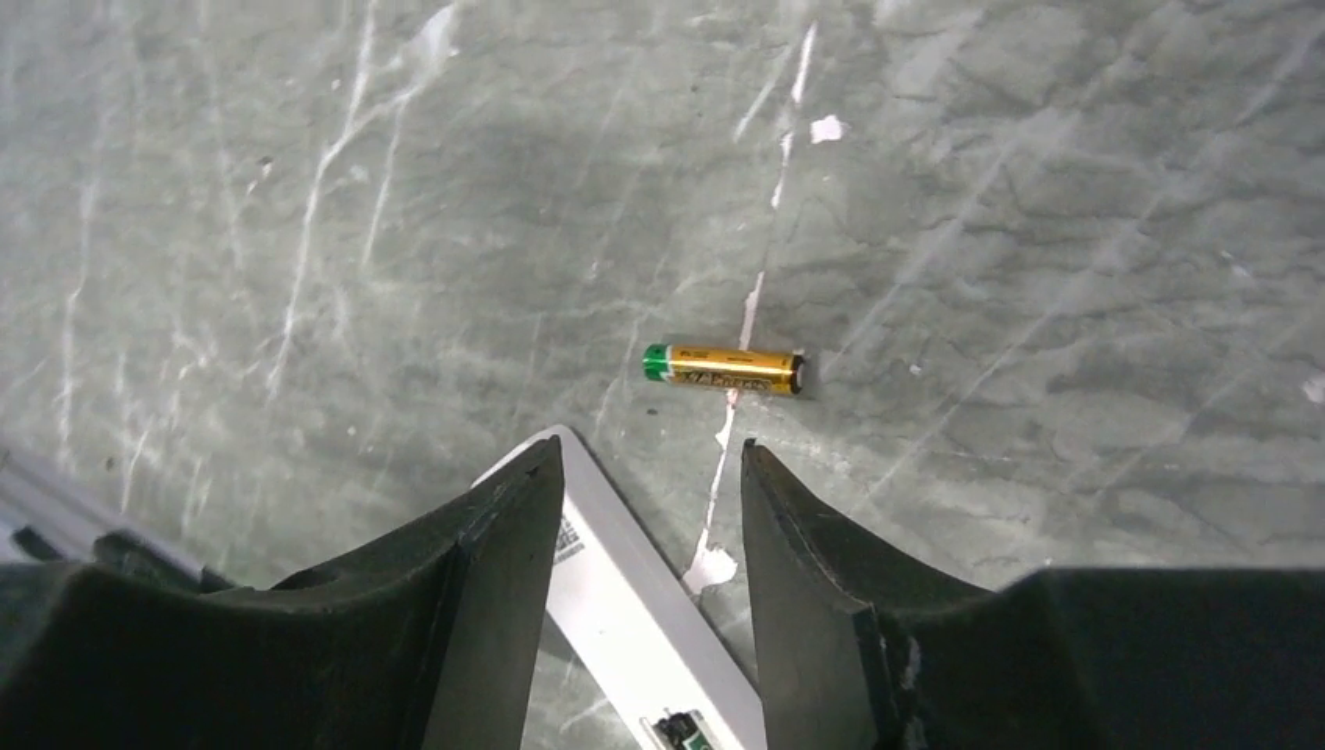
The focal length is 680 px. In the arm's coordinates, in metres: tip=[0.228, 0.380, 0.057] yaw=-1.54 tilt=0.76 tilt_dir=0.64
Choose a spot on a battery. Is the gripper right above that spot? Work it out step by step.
Battery: at (692, 366)
Going straight down, the gripper lands at: (732, 402)
Offset right in the picture ≈ -0.007 m
Offset up in the picture ≈ 0.011 m
Picture right, in the arm's axes = (cos(yaw), sin(yaw)) = (cos(-1.54), sin(-1.54)) = (0.031, -1.000)
Picture up, in the arm's axes = (-sin(yaw), cos(yaw)) = (1.000, 0.031)
Move = offset right × picture right + offset up × picture up = -0.007 × (0.031, -1.000) + 0.011 × (1.000, 0.031) = (0.011, 0.007) m
Goal = tip + move = (0.228, 0.380) + (0.011, 0.007) = (0.239, 0.387) m
Distance to move = √(0.011² + 0.007²) = 0.013 m
Lined up (within 0.02 m)? 0.013 < 0.02, so yes
